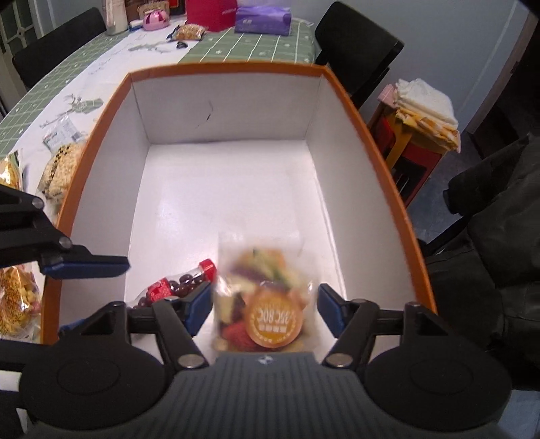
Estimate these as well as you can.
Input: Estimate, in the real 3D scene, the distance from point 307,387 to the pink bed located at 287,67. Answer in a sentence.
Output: I can't find the pink bed in this picture.
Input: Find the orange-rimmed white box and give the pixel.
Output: 371,142
